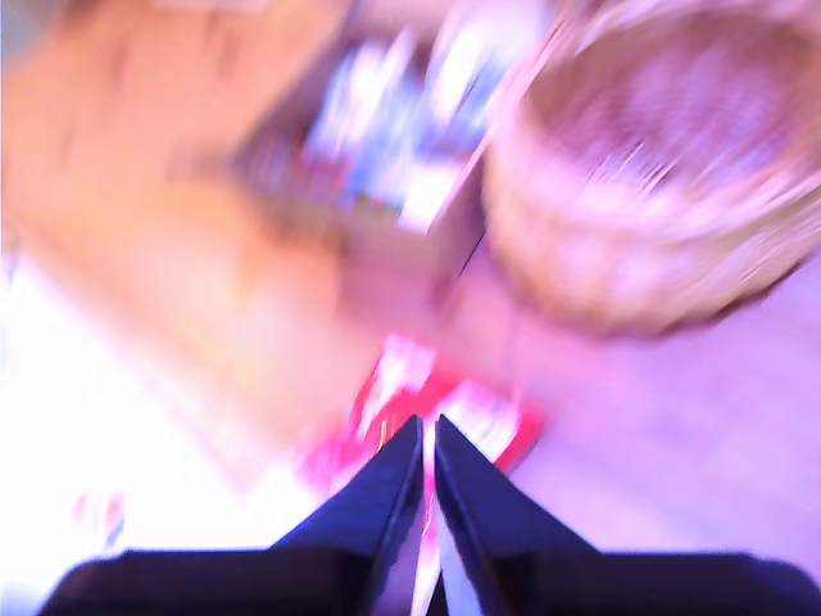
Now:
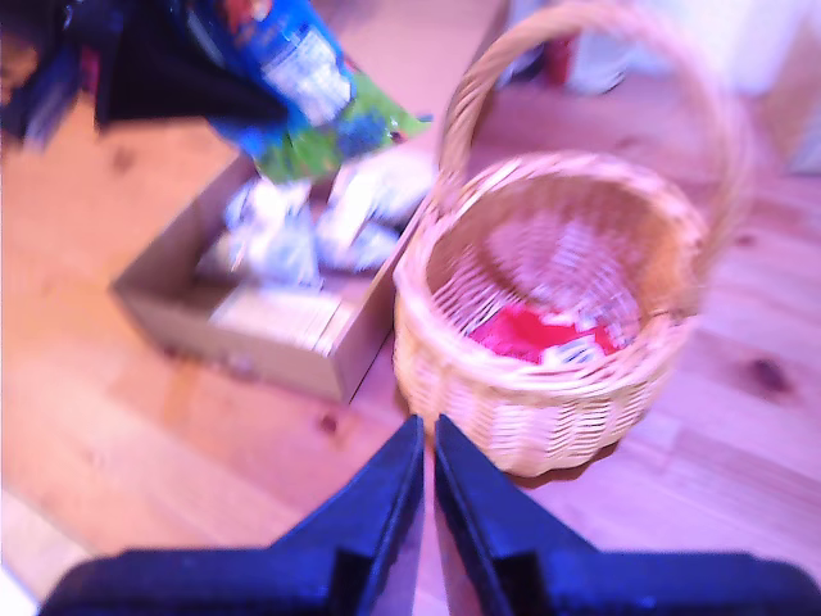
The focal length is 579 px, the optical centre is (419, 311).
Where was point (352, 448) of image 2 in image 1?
[458, 325]
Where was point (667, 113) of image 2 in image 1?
out of view
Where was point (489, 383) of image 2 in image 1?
[607, 239]
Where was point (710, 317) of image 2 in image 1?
out of view
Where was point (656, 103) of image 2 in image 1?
out of view
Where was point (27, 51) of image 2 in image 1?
out of view
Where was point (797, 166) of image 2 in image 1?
out of view
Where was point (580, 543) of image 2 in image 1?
on the gripper
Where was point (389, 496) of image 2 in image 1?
on the gripper
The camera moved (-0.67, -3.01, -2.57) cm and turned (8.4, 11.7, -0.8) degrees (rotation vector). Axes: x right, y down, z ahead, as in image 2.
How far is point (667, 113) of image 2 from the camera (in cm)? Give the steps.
In image 1: out of view, so can't triangulate
Depth by eye ≈ 64.8 cm
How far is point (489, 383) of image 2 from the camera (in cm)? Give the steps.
In image 1: (607, 239)
Lens distortion: small
With the camera's turn undone = (607, 239) rotated by (-8.4, -11.7, 0.8) degrees = (482, 327)
Shift in y = 327 − 383 = -56 px
Pixels from centre = 327 − 311 = 16 px
Depth = (focal length × move down − pixels from centre × move ahead) ÷ shift = (579 × (-3.01) − 16 × (-2.57)) ÷ (-56) = (-1742.79 − (-41.12)) ÷ (-56) = -1701.67 ÷ (-56) = 30.4 cm
